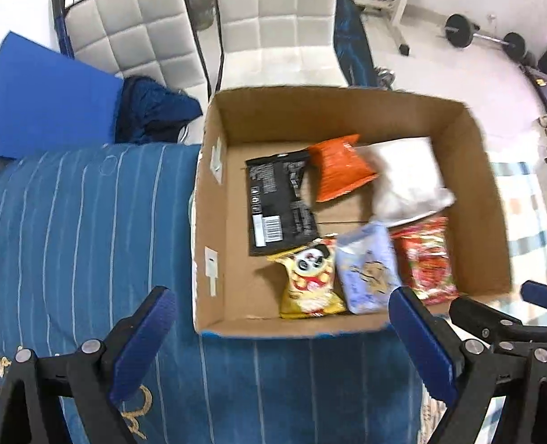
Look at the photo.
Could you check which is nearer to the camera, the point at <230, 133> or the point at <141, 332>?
The point at <141, 332>.
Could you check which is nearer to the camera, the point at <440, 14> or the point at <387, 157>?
The point at <387, 157>.
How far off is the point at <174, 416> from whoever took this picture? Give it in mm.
277 mm.
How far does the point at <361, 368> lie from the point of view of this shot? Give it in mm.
296 mm.
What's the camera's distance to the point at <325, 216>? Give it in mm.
345 mm.
